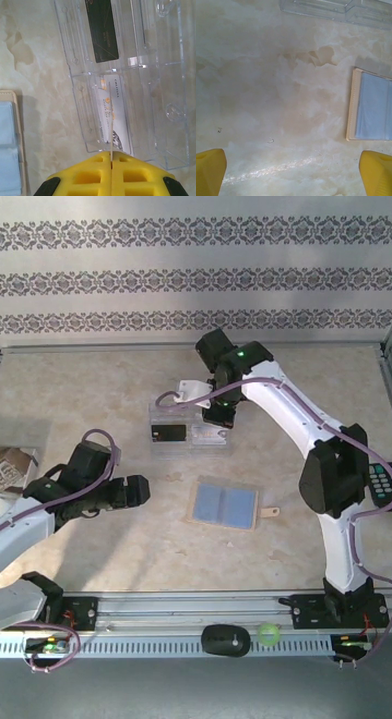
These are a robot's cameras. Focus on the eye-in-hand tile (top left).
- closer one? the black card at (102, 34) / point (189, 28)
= black card at (102, 34)
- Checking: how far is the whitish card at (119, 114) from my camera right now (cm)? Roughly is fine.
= 16
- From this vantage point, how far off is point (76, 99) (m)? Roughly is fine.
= 0.22
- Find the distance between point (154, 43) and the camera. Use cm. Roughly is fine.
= 22
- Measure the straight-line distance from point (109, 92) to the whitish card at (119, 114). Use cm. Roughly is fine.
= 2
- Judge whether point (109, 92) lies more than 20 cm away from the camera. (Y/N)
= N
